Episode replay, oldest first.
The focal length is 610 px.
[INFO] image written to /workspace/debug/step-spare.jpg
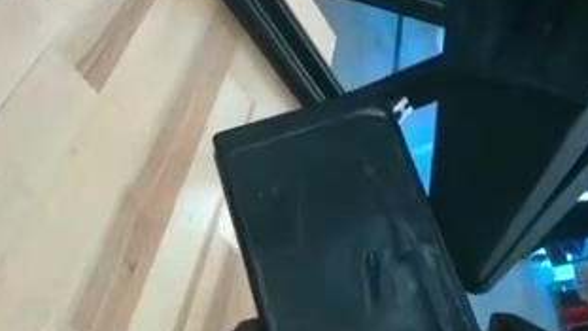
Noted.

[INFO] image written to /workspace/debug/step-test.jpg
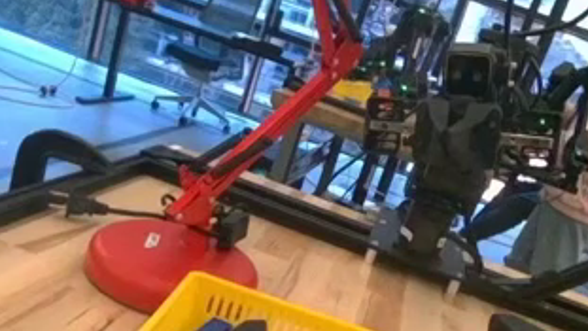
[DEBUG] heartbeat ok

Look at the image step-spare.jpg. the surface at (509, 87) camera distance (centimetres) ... 10.8
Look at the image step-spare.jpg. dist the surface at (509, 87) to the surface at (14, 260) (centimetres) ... 29.9
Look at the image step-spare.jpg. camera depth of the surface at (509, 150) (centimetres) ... 10.6
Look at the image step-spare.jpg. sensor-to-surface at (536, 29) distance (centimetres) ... 10.7
